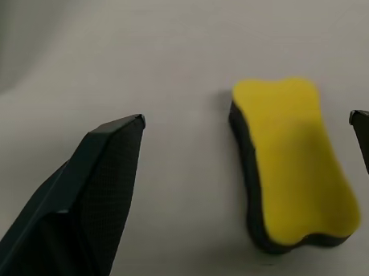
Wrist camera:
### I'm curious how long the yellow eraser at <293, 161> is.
0.066 metres, roughly.

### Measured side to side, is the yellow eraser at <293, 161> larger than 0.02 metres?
Yes.

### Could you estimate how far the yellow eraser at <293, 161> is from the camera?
About 0.114 metres from the camera.

